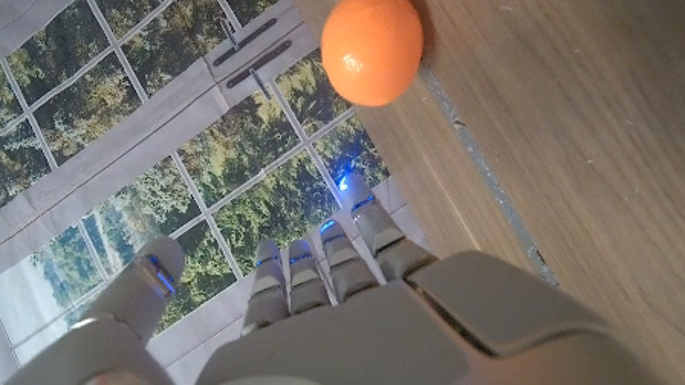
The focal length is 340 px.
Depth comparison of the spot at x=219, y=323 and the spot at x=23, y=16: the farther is the spot at x=23, y=16.
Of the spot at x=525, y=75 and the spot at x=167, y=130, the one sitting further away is the spot at x=167, y=130.
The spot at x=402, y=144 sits 43.5 cm from the camera.
